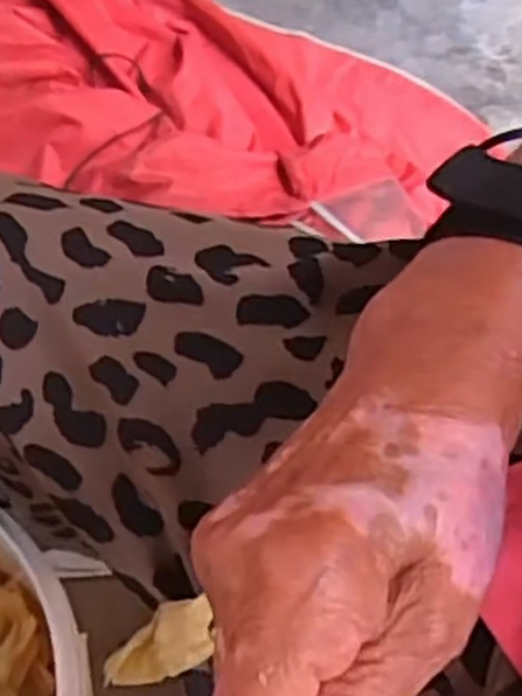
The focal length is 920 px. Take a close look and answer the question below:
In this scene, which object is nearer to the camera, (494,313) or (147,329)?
(494,313)

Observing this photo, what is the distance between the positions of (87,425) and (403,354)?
15.9 centimetres

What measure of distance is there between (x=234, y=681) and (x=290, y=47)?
936 mm

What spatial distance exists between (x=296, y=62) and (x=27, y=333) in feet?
2.458

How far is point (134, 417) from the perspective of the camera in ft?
1.186

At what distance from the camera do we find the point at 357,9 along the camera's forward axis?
1.111 m

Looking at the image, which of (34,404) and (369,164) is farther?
(369,164)

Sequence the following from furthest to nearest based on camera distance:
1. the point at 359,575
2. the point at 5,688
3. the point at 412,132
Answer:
the point at 412,132
the point at 5,688
the point at 359,575

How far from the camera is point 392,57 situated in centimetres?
107.1

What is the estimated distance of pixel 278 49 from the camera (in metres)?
1.038

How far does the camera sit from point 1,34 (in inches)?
38.41

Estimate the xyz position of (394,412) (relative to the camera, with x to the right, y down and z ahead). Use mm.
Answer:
(33, 15, 238)

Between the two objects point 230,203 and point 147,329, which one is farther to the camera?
point 230,203

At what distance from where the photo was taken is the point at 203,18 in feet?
3.405

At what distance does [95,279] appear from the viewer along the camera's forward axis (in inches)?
14.60

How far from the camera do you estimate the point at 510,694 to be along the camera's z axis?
319mm

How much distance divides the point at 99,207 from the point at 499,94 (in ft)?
2.581

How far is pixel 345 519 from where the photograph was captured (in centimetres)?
21.2

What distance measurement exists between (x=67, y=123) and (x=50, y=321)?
1.945ft

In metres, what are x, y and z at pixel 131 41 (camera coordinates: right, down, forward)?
(-0.148, -0.351, 1.013)

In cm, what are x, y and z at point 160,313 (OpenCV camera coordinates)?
(-4.0, -1.4, 36.6)

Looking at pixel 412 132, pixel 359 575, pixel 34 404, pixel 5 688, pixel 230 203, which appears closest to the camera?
pixel 359 575
